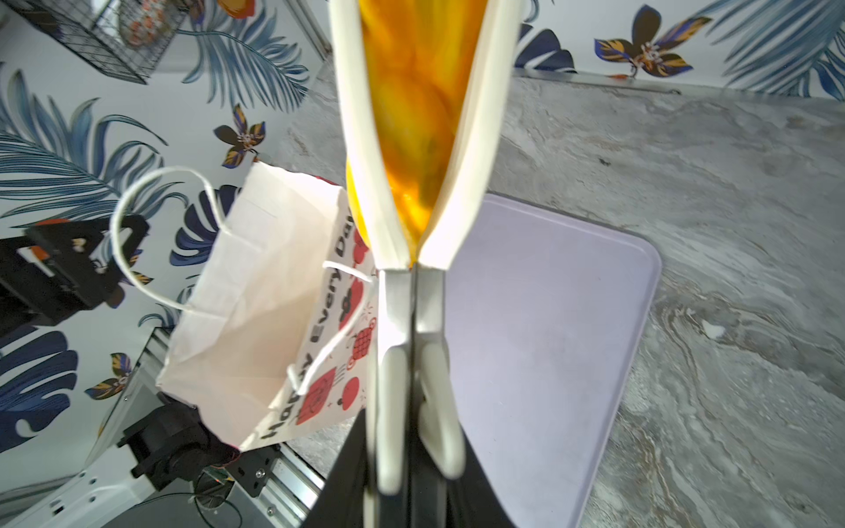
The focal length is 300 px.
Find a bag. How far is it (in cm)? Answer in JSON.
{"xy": [274, 310], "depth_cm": 36.5}
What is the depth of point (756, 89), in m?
0.42
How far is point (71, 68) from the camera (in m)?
0.45
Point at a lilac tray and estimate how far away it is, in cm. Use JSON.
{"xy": [552, 281], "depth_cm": 42.2}
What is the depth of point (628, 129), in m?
0.45
